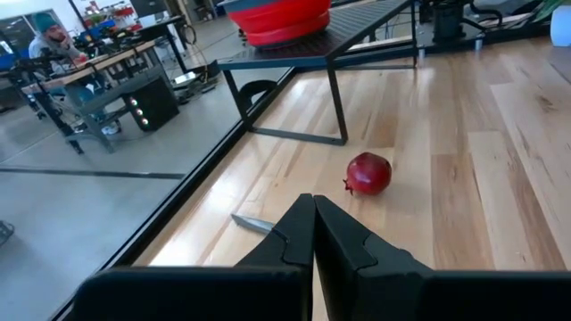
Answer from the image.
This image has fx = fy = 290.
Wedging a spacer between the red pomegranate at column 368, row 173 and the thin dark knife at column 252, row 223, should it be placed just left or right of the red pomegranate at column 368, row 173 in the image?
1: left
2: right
1
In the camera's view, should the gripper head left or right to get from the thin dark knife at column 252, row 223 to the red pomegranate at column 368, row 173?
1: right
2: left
1
